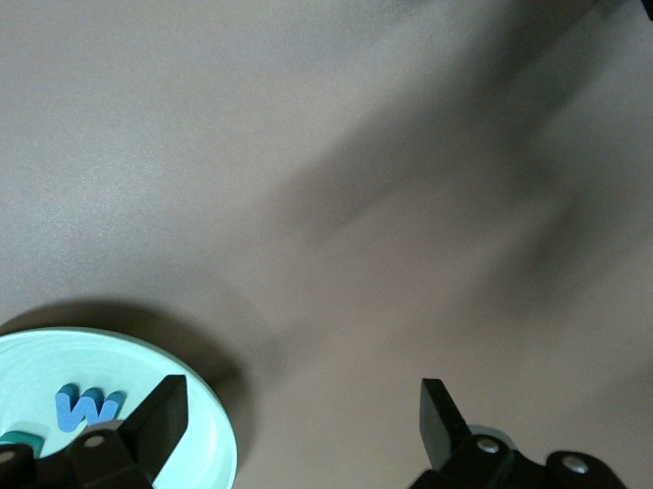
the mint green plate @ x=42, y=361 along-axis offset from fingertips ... 9 cm
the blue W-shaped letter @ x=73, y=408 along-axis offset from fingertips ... 9 cm
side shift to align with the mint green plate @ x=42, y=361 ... 17 cm to the left
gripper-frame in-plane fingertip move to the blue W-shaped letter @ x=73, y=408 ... 16 cm to the left, then 5 cm down
